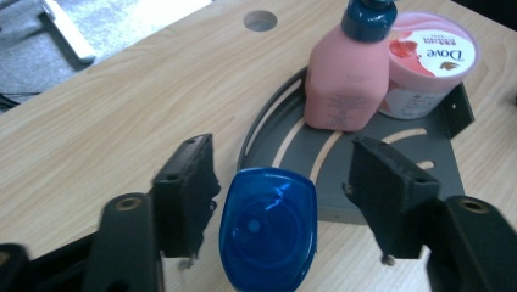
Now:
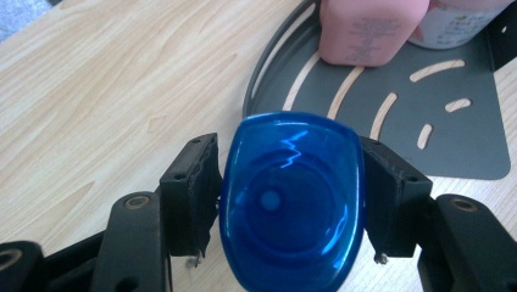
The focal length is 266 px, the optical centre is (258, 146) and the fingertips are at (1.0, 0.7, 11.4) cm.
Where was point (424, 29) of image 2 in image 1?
[390, 104]
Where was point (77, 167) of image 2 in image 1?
[82, 210]
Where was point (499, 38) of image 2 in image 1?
[451, 113]
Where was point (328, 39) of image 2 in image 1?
[311, 109]
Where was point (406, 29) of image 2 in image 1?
[373, 104]
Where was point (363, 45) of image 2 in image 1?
[340, 115]
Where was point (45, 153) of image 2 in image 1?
[54, 197]
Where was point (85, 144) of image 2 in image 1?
[93, 189]
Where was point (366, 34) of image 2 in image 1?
[341, 106]
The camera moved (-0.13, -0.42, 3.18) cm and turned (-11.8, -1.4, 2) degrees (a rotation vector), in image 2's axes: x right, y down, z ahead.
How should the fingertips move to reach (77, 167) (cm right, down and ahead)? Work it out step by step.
Same point in image 1: (82, 210)
Lens distortion: small
Without the rotation = (82, 210) rotated by (11.8, 1.4, -2) degrees = (97, 159)
Parallax in x = 97 - 77 = 20 px
Pixels from centre = 97 - 258 = -161 px
Depth = (focal length · move right - pixels from centre · move ahead) / parallax = (266 · (-0.13) - (-161) · 3.18) / 20 = (-34.58 - (-511.98)) / 20 = 477.4 / 20 = 23.9 cm
Right of the camera ≈ -16.5 cm
Down from the camera ≈ 1.9 cm
From the fingertips = (right, down, depth) - fingertips = (-16.5, 1.9, 23.9) - (1.0, 0.7, 11.4) = (-17.5, 1.2, 12.5) cm
Between the fingers? no
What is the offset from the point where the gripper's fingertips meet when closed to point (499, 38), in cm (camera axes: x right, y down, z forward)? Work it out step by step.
Same point in image 1: (451, 113)
Lens distortion: small
Without the rotation = (451, 113) rotated by (11.8, 1.4, -2) degrees = (469, 46)
Parallax in x = 469 - 499 = -30 px
Pixels from centre = 469 - 258 = 211 px
Depth = (focal length · move right - pixels from centre · move ahead) / parallax = (266 · (-0.13) - 211 · 3.18) / (-30) = (-34.58 - 670.98) / (-30) = -705.56 / (-30) = 23.5 cm
Right of the camera ≈ 21.5 cm
Down from the camera ≈ -9.7 cm
From the fingertips = (right, down, depth) - fingertips = (21.5, -9.7, 23.5) - (1.0, 0.7, 11.4) = (20.5, -10.4, 12.1) cm
Between the fingers? no
